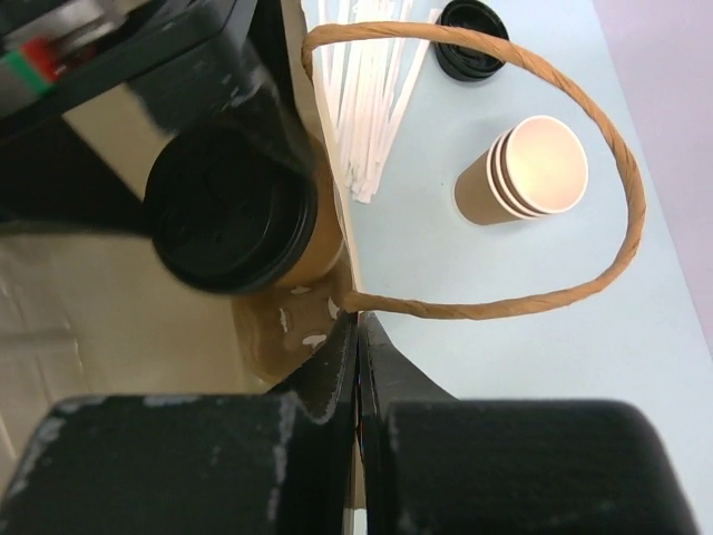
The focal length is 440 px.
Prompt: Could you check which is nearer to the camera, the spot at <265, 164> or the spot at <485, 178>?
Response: The spot at <265, 164>.

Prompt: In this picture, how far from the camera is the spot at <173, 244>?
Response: 20.4 centimeters.

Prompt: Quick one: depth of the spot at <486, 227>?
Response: 48.8 centimeters.

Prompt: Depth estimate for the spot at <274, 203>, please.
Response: 19.2 centimeters.

